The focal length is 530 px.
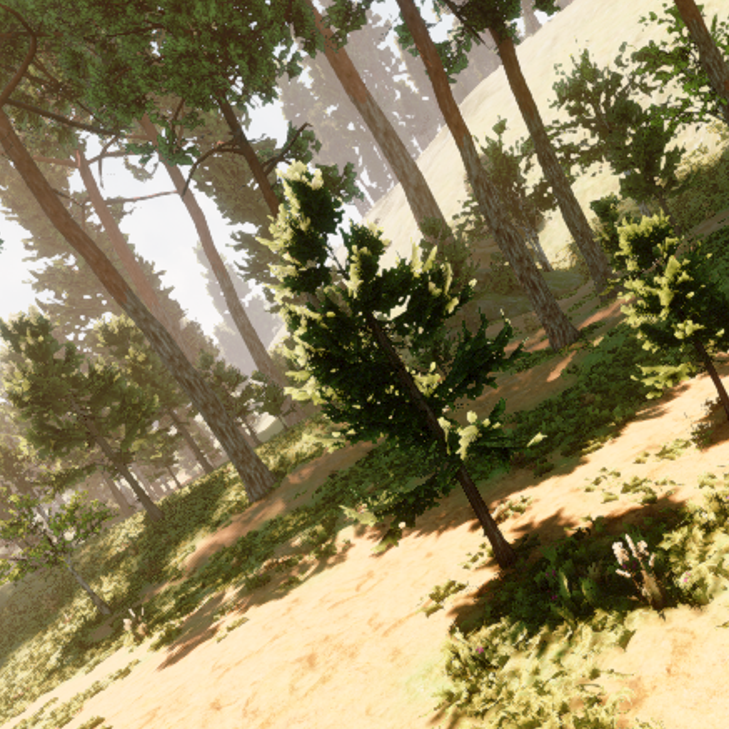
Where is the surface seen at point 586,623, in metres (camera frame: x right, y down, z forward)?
(2.44, 2.85, 5.32)

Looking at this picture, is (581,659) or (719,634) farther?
(581,659)

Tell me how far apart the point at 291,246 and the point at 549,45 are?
252 feet

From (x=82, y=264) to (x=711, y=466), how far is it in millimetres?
50687

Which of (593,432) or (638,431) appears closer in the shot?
(638,431)

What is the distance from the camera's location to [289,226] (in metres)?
7.41

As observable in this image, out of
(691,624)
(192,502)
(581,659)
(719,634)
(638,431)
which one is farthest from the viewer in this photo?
(192,502)

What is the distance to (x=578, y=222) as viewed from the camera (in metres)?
21.1

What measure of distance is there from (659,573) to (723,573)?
694 millimetres

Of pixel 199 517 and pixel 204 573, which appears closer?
pixel 204 573

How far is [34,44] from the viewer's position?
20.9 meters

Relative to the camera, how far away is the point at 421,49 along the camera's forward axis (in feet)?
61.7

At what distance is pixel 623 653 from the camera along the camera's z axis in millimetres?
4591

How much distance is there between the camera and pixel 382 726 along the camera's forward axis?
5.59m

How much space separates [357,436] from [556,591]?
3.22m

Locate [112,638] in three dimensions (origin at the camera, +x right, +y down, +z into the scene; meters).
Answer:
(-8.01, 8.89, 17.29)

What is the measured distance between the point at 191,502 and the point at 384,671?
70.6 ft

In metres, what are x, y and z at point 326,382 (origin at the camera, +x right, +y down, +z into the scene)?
(-0.45, 0.28, 6.85)

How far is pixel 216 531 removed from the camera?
68.4ft

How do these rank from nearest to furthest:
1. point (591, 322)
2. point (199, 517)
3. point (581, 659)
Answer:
point (581, 659) < point (591, 322) < point (199, 517)

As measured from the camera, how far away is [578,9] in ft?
238

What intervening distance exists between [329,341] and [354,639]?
456 centimetres

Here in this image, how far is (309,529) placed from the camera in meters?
15.8
